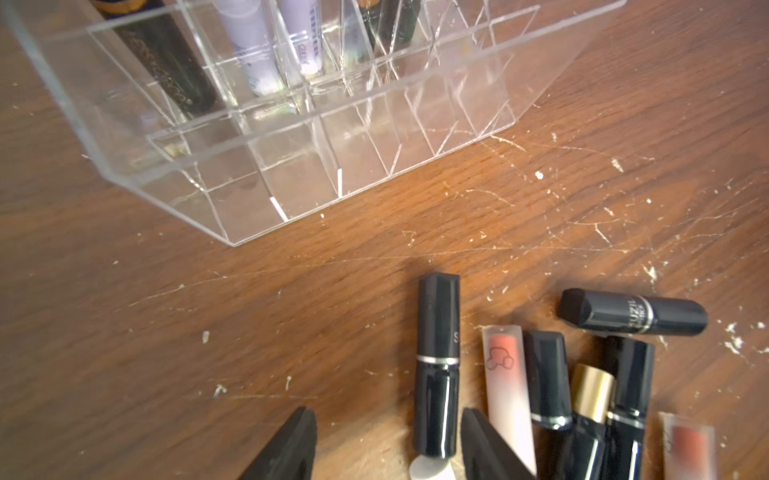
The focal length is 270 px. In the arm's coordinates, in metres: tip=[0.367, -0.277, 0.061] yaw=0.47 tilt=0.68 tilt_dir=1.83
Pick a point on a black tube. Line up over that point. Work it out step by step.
Black tube: at (437, 365)
Going straight down, the gripper lands at: (371, 387)
Offset right in the image ≈ 0.027 m
Offset up in the image ≈ 0.011 m
Image right, in the arm's axes = (cos(yaw), sin(yaw)) = (cos(0.47), sin(0.47)) = (0.892, 0.453)
Image up, in the arm's axes = (-sin(yaw), cos(yaw)) = (-0.453, 0.892)
Move = offset right × image right + offset up × image up = 0.027 × (0.892, 0.453) + 0.011 × (-0.453, 0.892) = (0.019, 0.022) m
Target = tip + move = (0.367, -0.277) + (0.019, 0.022) = (0.386, -0.255) m
Distance to move = √(0.019² + 0.022²) = 0.029 m
Already lined up (within 0.02 m)? 0.029 ≥ 0.02, so no
